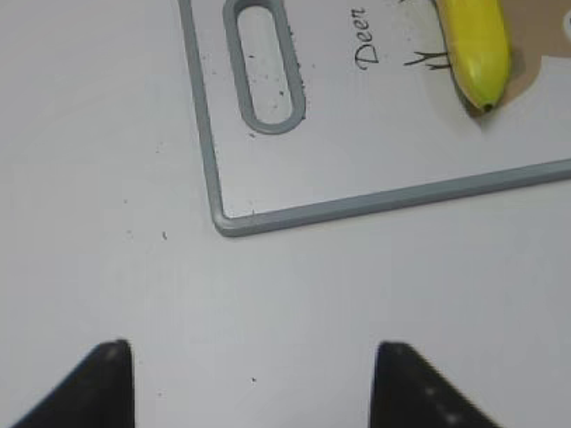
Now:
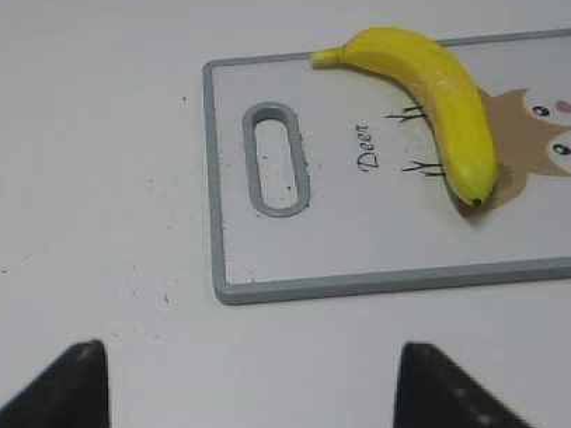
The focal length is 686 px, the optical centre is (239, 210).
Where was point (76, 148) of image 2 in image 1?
[43, 62]
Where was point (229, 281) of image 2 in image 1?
[227, 214]
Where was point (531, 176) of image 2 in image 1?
[545, 59]
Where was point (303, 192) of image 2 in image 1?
[298, 101]
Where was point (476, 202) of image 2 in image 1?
[487, 107]
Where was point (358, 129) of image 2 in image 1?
[354, 15]
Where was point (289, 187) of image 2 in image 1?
[282, 92]
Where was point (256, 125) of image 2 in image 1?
[238, 15]
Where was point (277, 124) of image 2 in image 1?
[262, 11]
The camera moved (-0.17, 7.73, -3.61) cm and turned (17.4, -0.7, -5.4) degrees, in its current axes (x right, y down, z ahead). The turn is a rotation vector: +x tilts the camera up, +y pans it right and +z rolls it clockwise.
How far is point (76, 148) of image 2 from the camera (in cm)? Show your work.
Match in image 1: (43, 62)
Lens distortion: small
Corrected for the turn = (43, 62) rotated by (-17.4, 0.7, 5.4) degrees = (61, 256)
Disparity in y = 256 - 148 = 108 px
Pixels from centre = 256 - 210 = 46 px
Depth = (focal length · move down - pixels from centre · move ahead) / disparity = (686 · 7.73 - 46 · (-3.61)) / 108 = (5302.78 - (-166.06)) / 108 = 5468.84 / 108 = 50.6 cm
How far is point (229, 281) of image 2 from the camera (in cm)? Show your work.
Match in image 1: (227, 214)
Lens distortion: small
Corrected for the turn = (227, 214) rotated by (-17.4, 0.7, 5.4) degrees = (224, 428)
Disparity in y = 428 - 281 = 147 px
Pixels from centre = 428 - 210 = 218 px
Depth = (focal length · move down - pixels from centre · move ahead) / disparity = (686 · 7.73 - 218 · (-3.61)) / 147 = (5302.78 - (-786.98)) / 147 = 6089.76 / 147 = 41.4 cm
